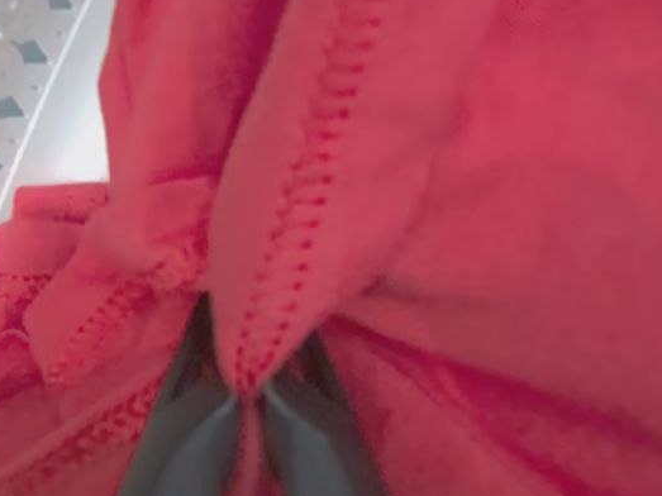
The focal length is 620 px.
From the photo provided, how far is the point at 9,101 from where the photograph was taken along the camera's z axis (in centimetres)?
13.5

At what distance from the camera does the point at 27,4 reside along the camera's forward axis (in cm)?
12.7

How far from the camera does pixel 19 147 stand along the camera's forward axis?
14.5cm

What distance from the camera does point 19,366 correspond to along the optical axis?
0.134 metres

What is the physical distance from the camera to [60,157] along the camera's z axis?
14.9 cm

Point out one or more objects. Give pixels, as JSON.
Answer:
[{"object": "clothing", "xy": [596, 204]}]
